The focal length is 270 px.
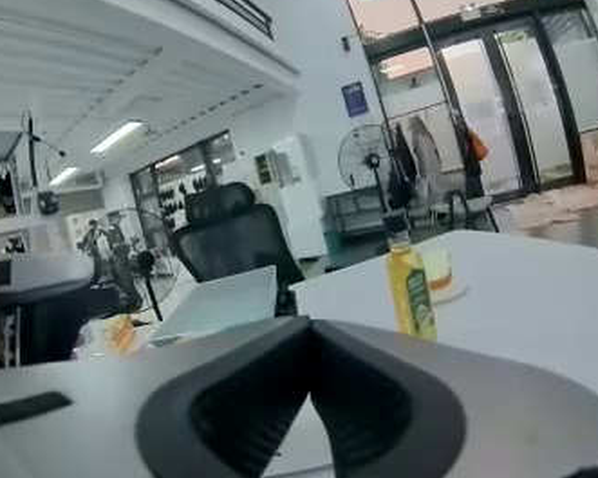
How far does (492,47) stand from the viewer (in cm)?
261.7

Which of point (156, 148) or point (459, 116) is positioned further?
point (156, 148)

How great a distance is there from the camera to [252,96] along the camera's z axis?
3891mm

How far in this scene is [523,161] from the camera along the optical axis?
2928mm

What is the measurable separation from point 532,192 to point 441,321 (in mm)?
3959

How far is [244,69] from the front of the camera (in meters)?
2.59

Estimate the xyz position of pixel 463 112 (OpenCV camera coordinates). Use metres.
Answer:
(2.259, -1.637, 3.060)

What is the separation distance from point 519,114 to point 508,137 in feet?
1.20

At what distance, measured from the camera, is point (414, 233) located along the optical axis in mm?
3295

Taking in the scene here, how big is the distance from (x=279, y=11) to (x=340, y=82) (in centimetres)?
166.8

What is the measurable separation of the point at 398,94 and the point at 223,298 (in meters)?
3.87

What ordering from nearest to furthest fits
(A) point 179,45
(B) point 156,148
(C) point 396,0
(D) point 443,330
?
(D) point 443,330
(A) point 179,45
(C) point 396,0
(B) point 156,148

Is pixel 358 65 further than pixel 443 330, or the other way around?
pixel 358 65

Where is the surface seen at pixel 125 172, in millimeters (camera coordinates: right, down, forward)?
(-3665, -1266, 5058)

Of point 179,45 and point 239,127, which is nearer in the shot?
point 179,45

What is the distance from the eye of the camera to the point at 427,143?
3021mm

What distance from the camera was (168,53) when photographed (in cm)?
210.1

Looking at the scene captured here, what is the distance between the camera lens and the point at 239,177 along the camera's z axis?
396.3 cm

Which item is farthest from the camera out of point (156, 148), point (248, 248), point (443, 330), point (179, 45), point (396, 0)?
point (156, 148)

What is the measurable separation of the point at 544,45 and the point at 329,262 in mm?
4244

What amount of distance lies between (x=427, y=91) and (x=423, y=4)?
1381 millimetres

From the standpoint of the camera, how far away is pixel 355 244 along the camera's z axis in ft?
12.16

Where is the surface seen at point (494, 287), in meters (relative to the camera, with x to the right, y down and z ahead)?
(0.366, 0.107, 0.457)
